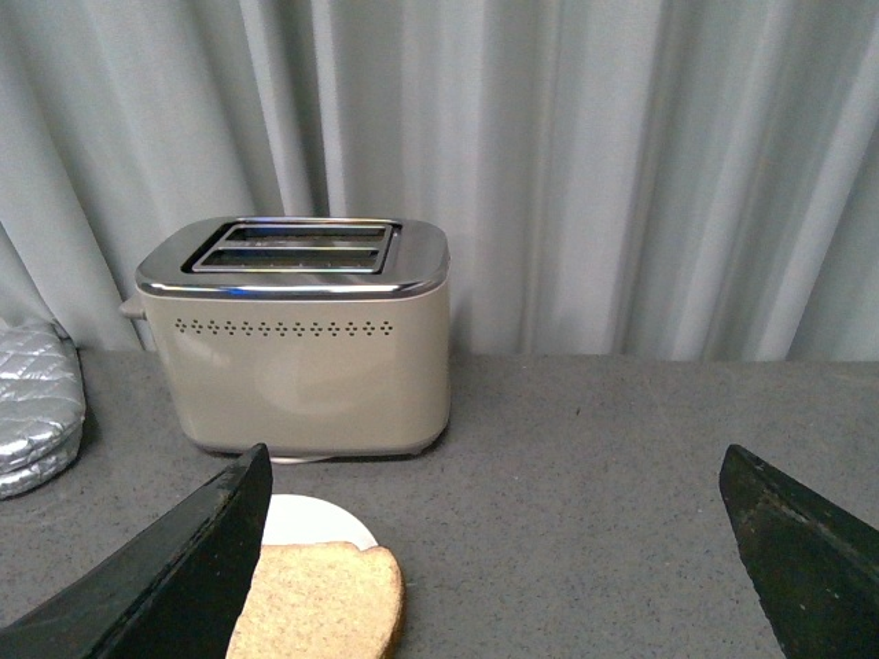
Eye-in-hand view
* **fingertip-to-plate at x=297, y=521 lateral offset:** 0.123 meters to the left
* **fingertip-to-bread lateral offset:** 0.087 meters to the left
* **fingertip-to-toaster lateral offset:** 0.117 meters to the left
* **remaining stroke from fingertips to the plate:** 0.226 meters
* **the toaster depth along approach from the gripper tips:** 0.291 meters
